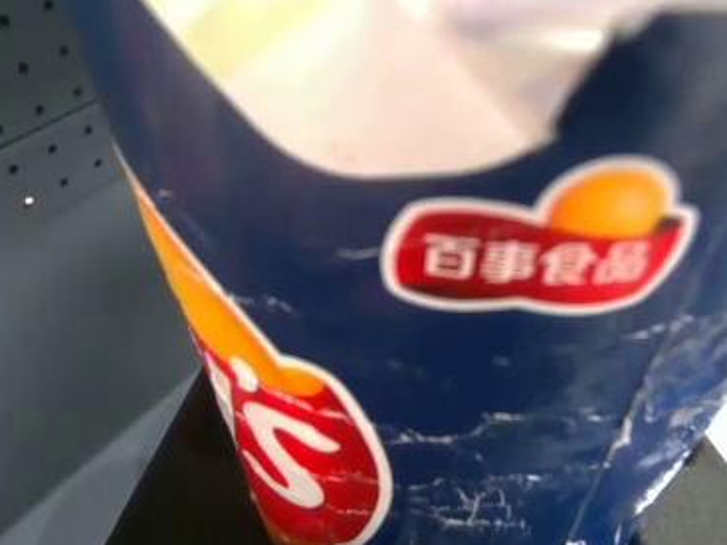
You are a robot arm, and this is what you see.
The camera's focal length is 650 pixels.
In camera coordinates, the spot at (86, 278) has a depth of 35.3 cm.
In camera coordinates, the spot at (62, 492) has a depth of 26.5 cm.
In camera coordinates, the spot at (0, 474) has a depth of 26.8 cm.
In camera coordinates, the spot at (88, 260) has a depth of 36.3 cm.
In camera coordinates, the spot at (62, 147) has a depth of 37.5 cm.
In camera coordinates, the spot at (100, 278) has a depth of 35.4 cm.
